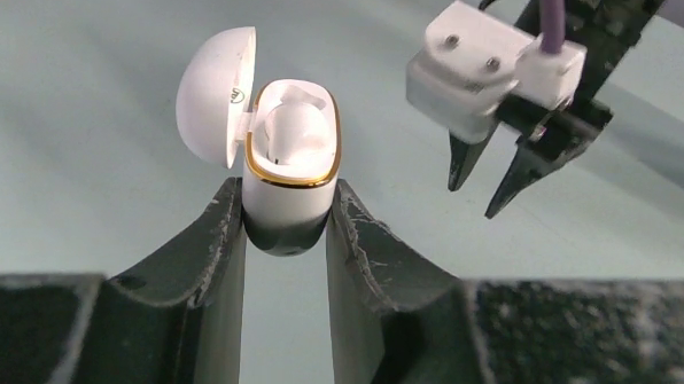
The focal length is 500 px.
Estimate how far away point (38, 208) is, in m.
0.394
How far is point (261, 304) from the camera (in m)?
0.364
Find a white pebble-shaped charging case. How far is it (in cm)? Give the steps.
Pixel: (281, 122)
Opposite edges: (206, 43), (325, 217)
Size in pixels = sqrt((325 - 206)^2 + (217 - 43)^2) = 211 px
Physical size: about 5.1 cm
Depth = focal length * physical size / size in pixels = 500 * 5.1 / 211 = 12.1 cm
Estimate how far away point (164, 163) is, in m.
0.433
